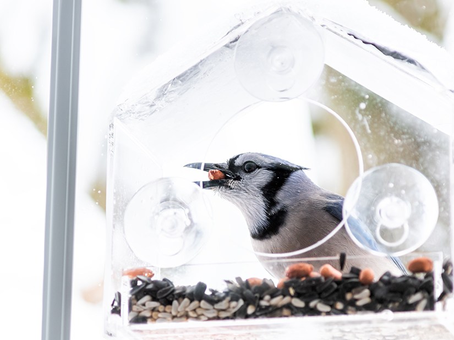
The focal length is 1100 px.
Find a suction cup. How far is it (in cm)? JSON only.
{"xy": [390, 210], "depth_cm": 50.3}
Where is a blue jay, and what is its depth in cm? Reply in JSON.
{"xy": [301, 228], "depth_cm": 56.6}
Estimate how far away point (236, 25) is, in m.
0.548
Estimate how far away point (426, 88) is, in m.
0.539
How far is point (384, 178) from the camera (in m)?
0.505
